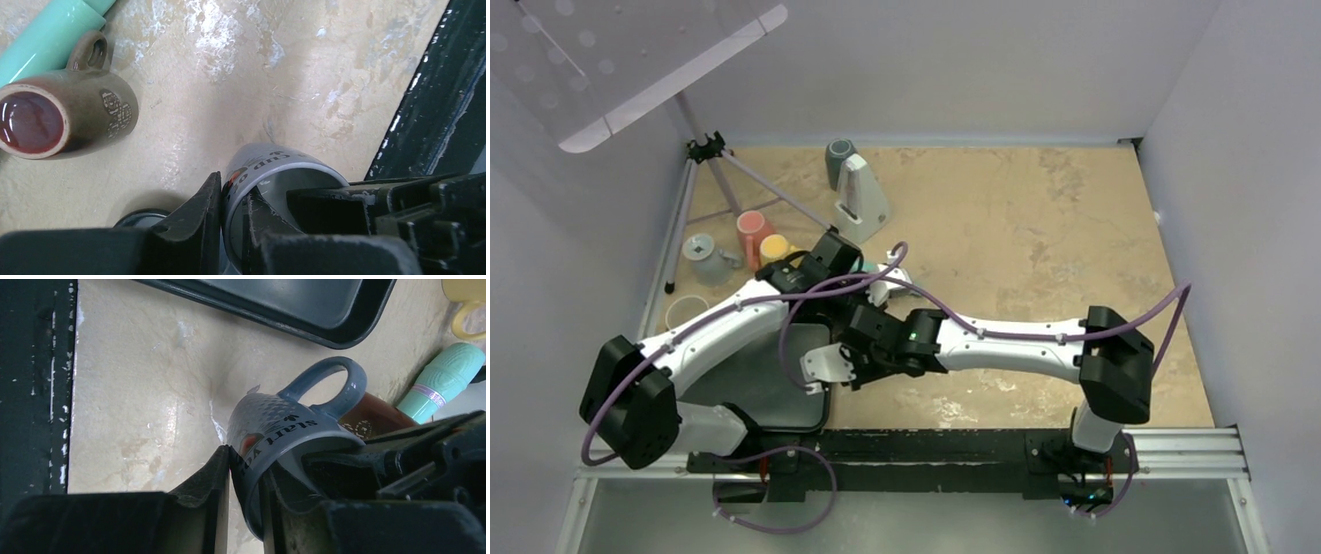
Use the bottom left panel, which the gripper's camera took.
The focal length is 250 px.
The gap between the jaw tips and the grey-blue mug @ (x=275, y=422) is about 39 mm.
